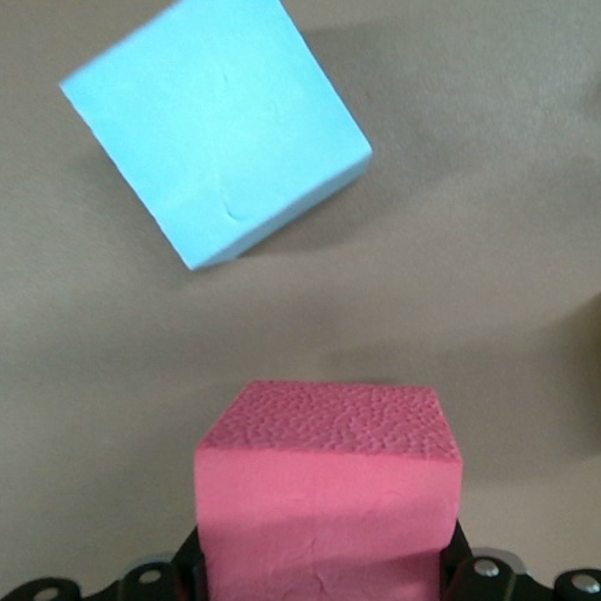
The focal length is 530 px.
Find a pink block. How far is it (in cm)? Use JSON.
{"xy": [327, 483], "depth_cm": 11.5}
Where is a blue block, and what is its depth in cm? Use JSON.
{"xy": [212, 107], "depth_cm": 13.9}
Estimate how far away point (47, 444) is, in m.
0.215
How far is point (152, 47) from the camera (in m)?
0.136
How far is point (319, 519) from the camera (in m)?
0.117
